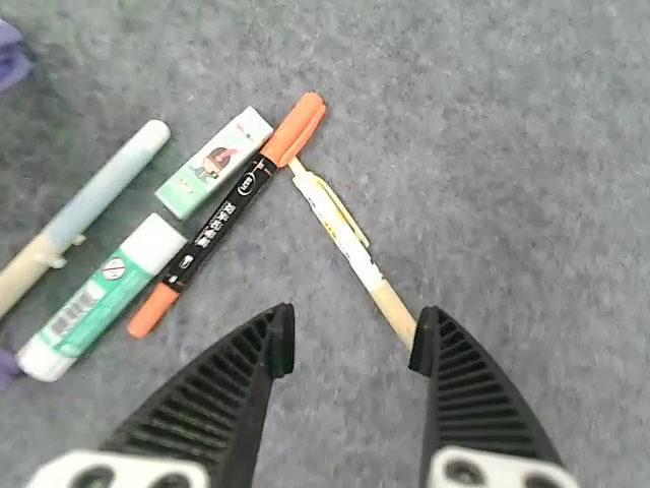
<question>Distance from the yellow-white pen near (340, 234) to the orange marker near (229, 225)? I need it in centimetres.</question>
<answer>5.4 centimetres</answer>
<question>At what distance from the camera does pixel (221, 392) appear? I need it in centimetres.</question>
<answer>9.7 centimetres</answer>
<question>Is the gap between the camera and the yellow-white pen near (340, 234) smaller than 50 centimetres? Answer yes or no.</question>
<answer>yes</answer>
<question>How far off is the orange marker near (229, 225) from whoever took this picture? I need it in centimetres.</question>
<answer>21.7 centimetres</answer>
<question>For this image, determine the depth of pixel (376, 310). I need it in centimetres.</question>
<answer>23.3 centimetres</answer>
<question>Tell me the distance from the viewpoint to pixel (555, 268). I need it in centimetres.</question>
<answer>25.0 centimetres</answer>
